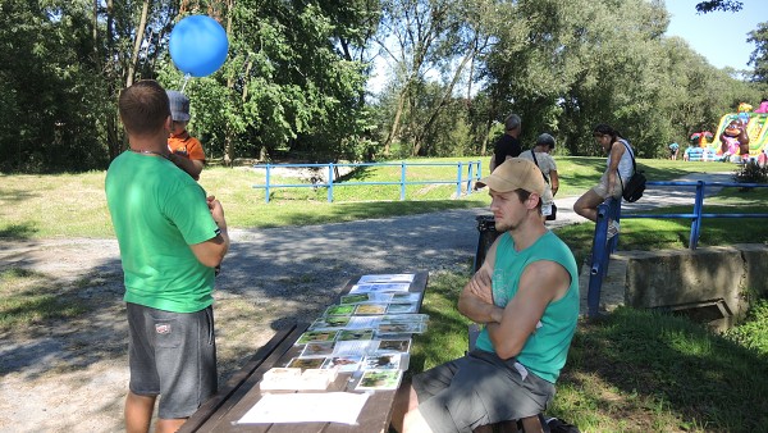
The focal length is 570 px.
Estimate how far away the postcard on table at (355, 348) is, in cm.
292.2
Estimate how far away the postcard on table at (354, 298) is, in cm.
387.5
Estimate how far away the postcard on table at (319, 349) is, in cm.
295.7
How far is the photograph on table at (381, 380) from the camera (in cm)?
246.3
